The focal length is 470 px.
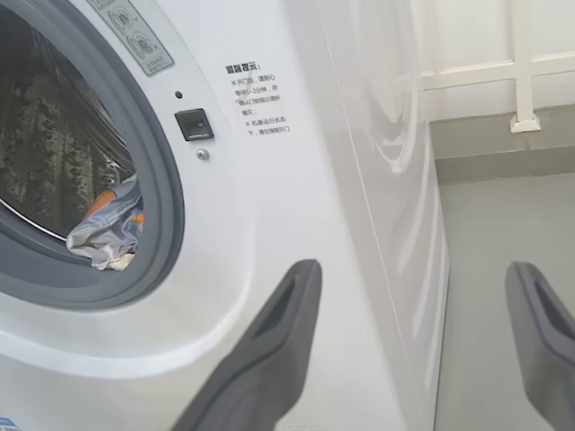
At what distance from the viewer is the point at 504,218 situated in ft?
3.03

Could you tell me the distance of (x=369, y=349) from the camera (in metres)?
0.40

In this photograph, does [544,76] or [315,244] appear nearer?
[315,244]

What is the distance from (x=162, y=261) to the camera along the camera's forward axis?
1.457 ft

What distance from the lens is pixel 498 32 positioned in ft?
3.46

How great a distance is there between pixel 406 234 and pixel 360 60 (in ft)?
0.68

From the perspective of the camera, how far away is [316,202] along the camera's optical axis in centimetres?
33.5

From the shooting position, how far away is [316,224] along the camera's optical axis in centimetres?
34.4

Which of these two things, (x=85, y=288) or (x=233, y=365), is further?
(x=85, y=288)

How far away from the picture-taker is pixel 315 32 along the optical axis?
0.31 metres

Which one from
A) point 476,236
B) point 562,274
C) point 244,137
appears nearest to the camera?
point 244,137

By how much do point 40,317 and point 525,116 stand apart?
107.7 cm

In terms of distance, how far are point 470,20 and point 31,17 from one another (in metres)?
0.99

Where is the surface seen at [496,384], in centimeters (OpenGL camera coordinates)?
(28.5, -23.7, -59.3)

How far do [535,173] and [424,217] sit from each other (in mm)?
570

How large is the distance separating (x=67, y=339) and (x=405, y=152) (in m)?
0.42

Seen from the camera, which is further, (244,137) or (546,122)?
(546,122)

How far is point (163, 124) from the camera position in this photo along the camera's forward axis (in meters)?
0.37

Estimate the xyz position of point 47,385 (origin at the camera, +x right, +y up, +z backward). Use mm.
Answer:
(-268, -195, -590)

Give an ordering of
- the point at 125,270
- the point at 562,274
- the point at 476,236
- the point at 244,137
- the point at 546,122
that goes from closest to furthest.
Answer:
the point at 244,137, the point at 125,270, the point at 562,274, the point at 476,236, the point at 546,122

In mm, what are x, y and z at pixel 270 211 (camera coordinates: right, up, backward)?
(-12, 3, -352)

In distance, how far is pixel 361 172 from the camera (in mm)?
372

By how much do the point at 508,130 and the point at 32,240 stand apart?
1.02 m
